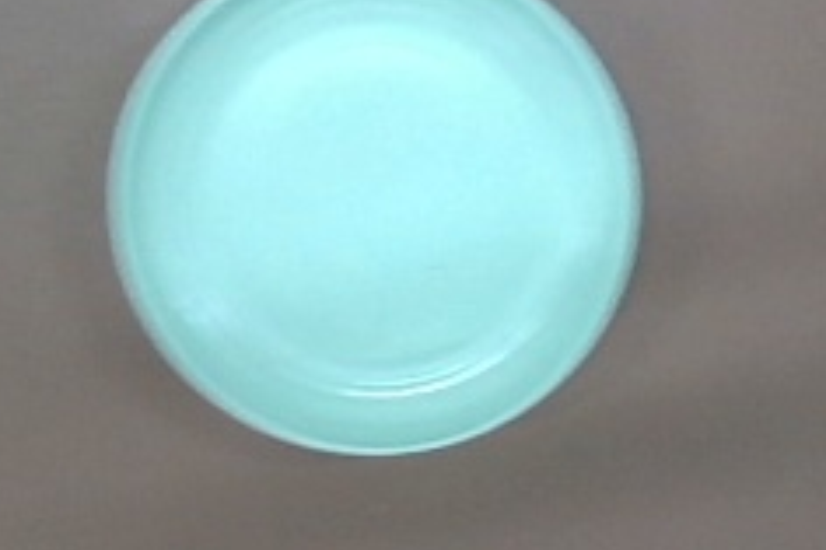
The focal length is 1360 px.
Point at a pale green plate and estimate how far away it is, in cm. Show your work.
Pixel: (372, 190)
Endpoints: (110, 199), (638, 199)
Apparent span = 638 - 110 = 528 px
Physical span ≈ 20.3 cm
Depth = focal length × physical span / apparent span = 1360 × 20.3 / 528 = 52.3 cm
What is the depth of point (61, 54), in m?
0.52
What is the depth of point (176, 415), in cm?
56.1
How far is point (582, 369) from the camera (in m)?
0.56
